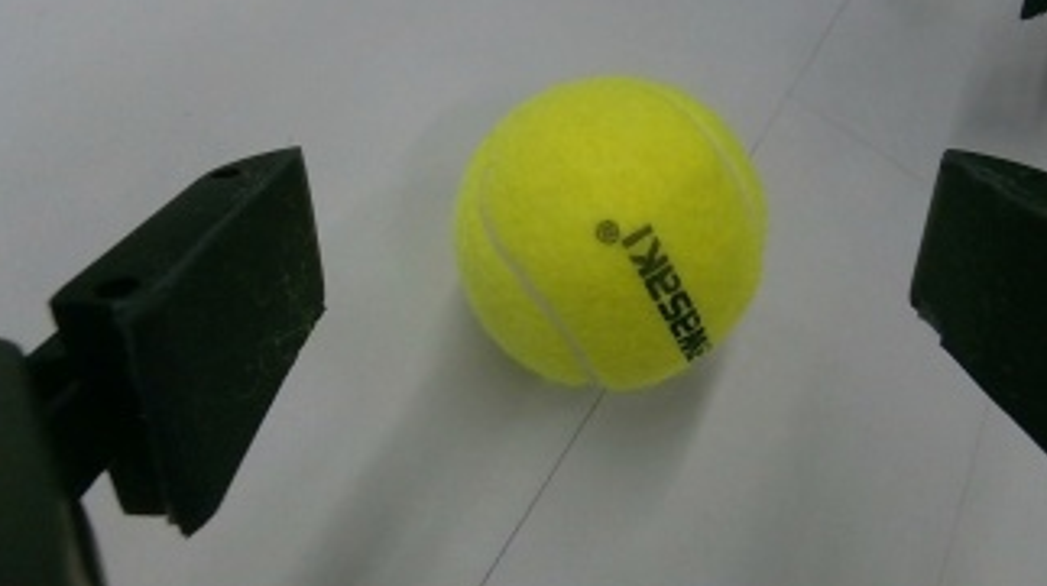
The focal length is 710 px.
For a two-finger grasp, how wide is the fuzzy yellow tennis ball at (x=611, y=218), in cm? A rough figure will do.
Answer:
6 cm
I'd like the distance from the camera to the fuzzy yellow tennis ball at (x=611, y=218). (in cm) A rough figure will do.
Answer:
12 cm
